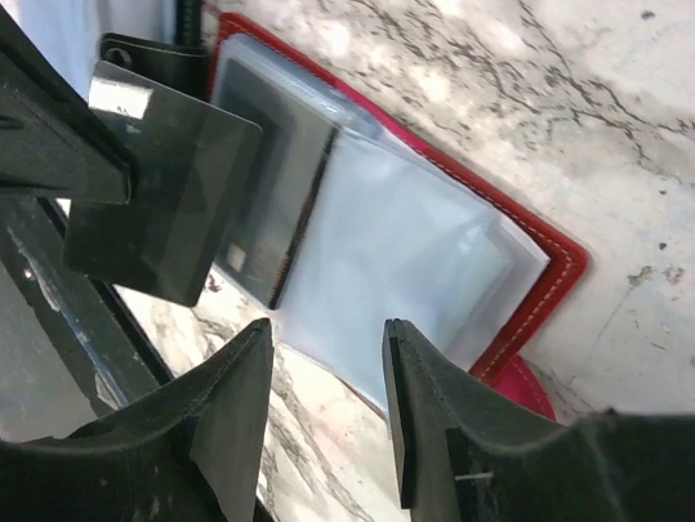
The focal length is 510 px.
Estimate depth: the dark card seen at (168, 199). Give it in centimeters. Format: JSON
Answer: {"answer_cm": 17.7}
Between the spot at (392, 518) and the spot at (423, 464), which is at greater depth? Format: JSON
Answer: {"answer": "spot at (392, 518)"}
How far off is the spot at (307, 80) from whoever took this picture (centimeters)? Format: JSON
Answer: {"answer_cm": 17.1}
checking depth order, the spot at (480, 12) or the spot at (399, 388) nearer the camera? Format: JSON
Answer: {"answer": "spot at (399, 388)"}
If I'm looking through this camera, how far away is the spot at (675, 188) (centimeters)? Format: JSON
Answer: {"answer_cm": 12.1}
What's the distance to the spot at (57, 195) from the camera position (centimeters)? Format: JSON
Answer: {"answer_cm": 16.7}
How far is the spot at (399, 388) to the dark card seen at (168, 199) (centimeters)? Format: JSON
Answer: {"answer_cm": 11.1}
